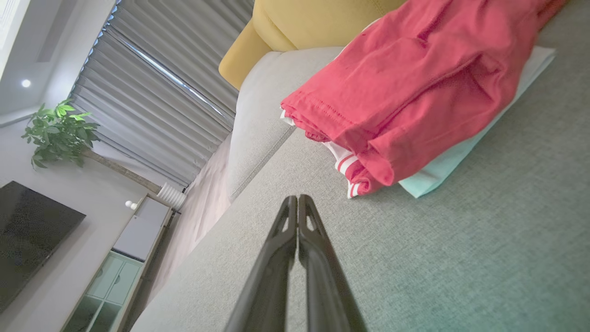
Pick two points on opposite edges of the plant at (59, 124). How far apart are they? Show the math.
True size ≈ 69.6 cm
Edge pixels: (58, 103), (62, 160)
Size in pixels = √((62 − 58)² + (160 − 103)²) = 57 px
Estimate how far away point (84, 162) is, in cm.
286.8
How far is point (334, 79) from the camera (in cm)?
18.2
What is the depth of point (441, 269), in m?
0.124
